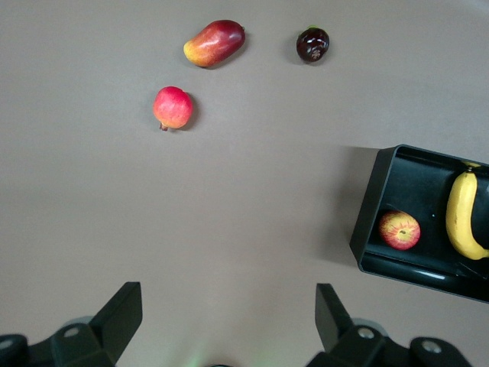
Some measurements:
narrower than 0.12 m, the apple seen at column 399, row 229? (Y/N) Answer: Y
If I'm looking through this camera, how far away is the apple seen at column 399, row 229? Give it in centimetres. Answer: 56.8 cm
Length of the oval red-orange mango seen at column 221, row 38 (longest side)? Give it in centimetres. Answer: 11.2 cm
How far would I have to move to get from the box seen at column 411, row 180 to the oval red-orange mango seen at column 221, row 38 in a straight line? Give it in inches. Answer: 18.7 in
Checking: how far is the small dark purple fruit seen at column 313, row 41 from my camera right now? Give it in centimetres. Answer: 53.9 cm
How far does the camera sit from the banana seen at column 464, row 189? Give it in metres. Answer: 0.575 m
